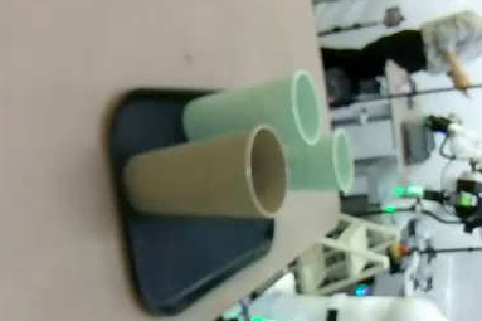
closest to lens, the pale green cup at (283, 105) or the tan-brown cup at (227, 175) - the tan-brown cup
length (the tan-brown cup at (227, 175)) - 16.9 cm
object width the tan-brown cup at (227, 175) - 7.0 cm
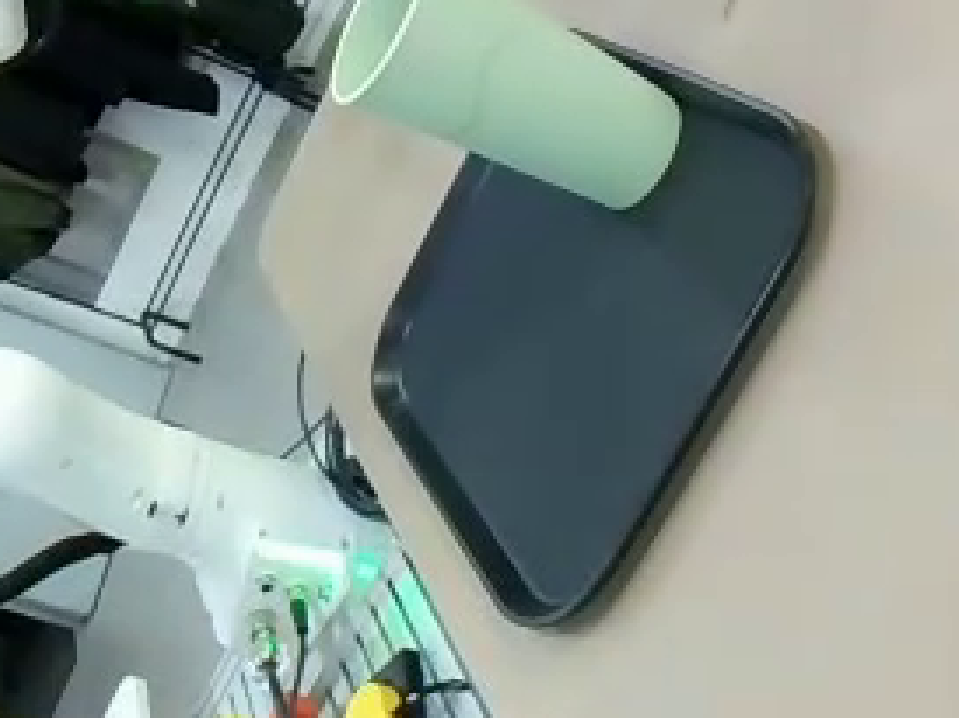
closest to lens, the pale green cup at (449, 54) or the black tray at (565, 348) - the pale green cup
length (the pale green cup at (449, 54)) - 17.1 cm
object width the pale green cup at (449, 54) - 7.3 cm
